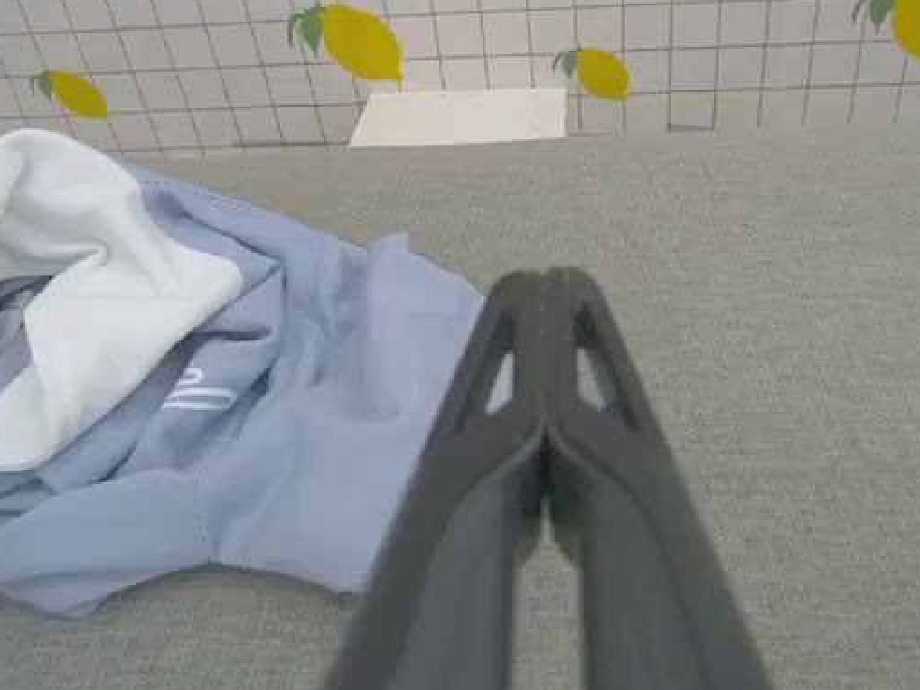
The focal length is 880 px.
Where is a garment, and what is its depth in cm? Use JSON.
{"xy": [56, 495], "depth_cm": 26.1}
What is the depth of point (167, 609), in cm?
24.4
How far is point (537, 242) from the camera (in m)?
0.365
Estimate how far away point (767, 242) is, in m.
0.353
